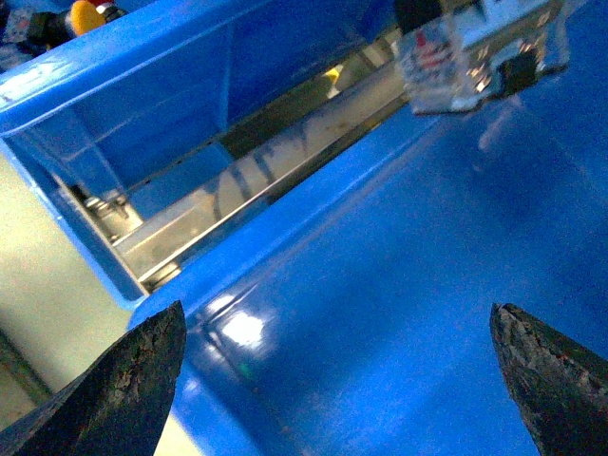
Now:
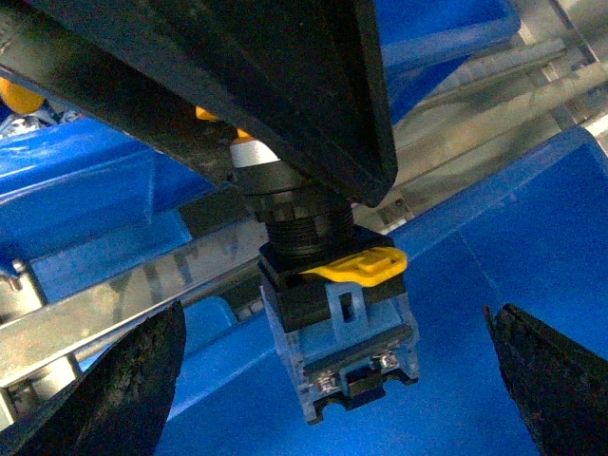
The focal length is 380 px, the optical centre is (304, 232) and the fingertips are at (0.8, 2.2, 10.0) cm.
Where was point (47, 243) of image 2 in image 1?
[143, 162]
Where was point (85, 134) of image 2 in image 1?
[175, 7]
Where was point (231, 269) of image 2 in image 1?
[306, 161]
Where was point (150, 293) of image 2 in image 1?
[240, 191]
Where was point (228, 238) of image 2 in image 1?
[297, 136]
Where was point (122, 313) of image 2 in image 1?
[220, 212]
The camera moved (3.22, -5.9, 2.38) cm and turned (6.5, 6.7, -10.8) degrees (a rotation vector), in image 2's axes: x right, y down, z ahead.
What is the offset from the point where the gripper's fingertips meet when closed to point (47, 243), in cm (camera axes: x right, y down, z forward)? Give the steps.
Match in image 1: (143, 162)
Lens distortion: small
With the camera's turn undone = (143, 162) rotated by (-6.5, -6.7, 10.8) degrees = (105, 169)
Shift in y = 169 - 243 = -74 px
Pixels from centre = 169 - 232 = -63 px
Depth = (focal length * move down - pixels from centre * move ahead) / shift = (380 * (-5.9) - (-63) * 2.38) / (-74) = (-2242 - (-149.94)) / (-74) = -2092.06 / (-74) = 28.3 cm
Right of the camera: about -19.4 cm
Down from the camera: about 0.8 cm
Offset = (right, down, depth) - fingertips = (-19.4, 0.8, 28.3) - (0.8, 2.2, 10.0) = (-20.2, -1.4, 18.3) cm
Would closing now pinch that exact spot? no
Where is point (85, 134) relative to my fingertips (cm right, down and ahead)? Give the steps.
Match in image 1: (175, 7)
Lens distortion: small
With the camera's turn undone = (175, 7) rotated by (-6.5, -6.7, 10.8) degrees = (174, 31)
Shift in y = 31 - 134 = -103 px
Pixels from centre = 31 - 232 = -201 px
Depth = (focal length * move down - pixels from centre * move ahead) / shift = (380 * (-5.9) - (-201) * 2.38) / (-103) = (-2242 - (-478.38)) / (-103) = -1763.62 / (-103) = 17.1 cm
Right of the camera: about -10.0 cm
Down from the camera: about -4.5 cm
Offset = (right, down, depth) - fingertips = (-10.0, -4.5, 17.1) - (0.8, 2.2, 10.0) = (-10.8, -6.7, 7.1) cm
Would closing now pinch that exact spot? no
